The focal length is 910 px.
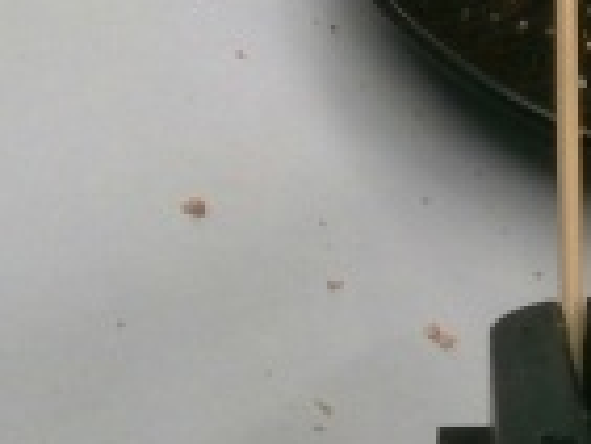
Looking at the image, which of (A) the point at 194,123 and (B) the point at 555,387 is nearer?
(B) the point at 555,387

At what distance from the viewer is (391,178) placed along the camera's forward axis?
18.7 centimetres

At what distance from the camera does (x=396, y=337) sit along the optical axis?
160 millimetres

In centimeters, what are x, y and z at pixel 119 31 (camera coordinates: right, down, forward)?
(-3.8, -4.2, 22.1)

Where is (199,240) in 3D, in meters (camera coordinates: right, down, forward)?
(-0.017, 0.004, 0.177)

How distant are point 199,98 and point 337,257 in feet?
0.176

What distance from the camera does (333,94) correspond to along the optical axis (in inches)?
8.08

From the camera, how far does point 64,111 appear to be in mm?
203

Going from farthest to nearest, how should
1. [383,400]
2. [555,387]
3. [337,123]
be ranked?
[337,123], [383,400], [555,387]

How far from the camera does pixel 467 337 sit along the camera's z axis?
0.522 feet

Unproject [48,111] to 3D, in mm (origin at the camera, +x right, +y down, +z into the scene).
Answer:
(-49, -22, 203)

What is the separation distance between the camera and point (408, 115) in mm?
200

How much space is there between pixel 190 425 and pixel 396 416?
0.108 ft

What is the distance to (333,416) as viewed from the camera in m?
0.149

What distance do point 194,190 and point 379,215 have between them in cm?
3.6

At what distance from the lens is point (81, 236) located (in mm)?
179

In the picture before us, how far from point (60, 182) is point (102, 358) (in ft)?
0.142

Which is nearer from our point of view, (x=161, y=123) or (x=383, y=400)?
(x=383, y=400)

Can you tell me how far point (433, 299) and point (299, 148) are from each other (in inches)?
1.86

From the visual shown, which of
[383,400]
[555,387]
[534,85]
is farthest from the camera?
[534,85]

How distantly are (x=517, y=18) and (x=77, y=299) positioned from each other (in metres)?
0.109

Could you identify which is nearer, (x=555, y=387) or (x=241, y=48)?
(x=555, y=387)

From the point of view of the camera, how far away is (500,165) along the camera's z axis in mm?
188
